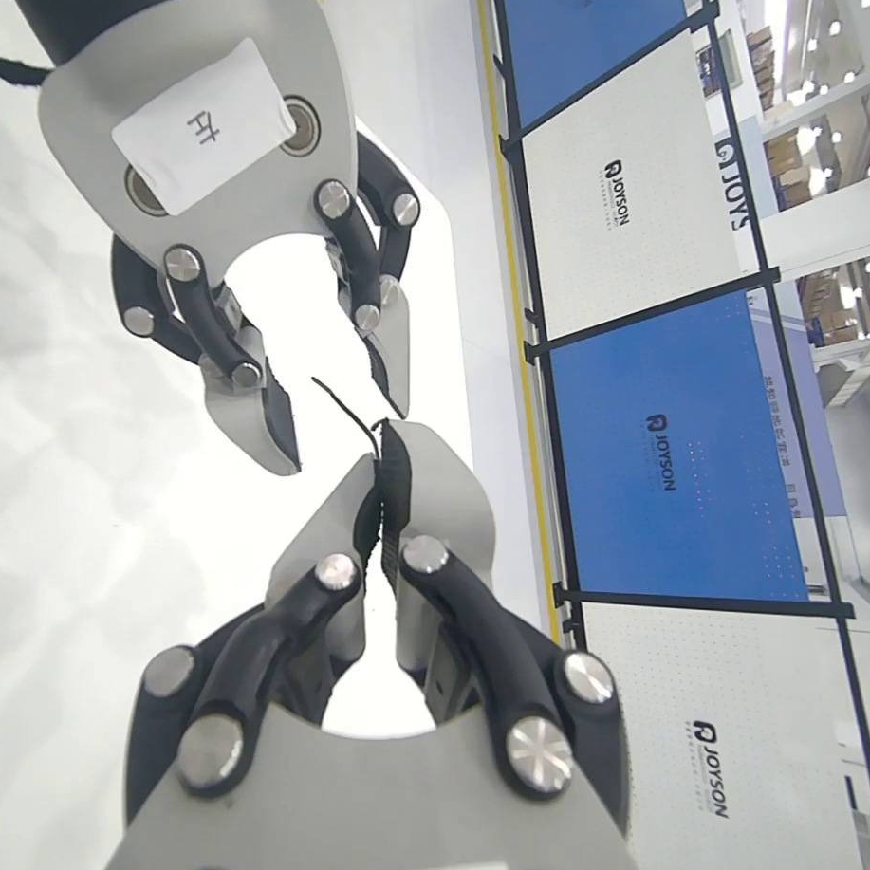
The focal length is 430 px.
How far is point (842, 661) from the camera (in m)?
1.591
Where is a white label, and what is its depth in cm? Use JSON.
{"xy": [224, 118], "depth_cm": 10.0}
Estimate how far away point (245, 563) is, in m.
0.313
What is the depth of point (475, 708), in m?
0.066
